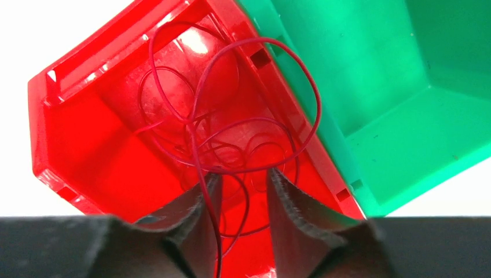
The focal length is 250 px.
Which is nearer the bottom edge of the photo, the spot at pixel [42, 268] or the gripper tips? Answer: The spot at pixel [42, 268].
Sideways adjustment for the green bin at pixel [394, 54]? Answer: 115 mm right.
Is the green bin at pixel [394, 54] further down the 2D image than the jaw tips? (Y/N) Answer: N.
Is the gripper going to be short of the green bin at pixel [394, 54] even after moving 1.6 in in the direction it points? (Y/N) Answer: Y.
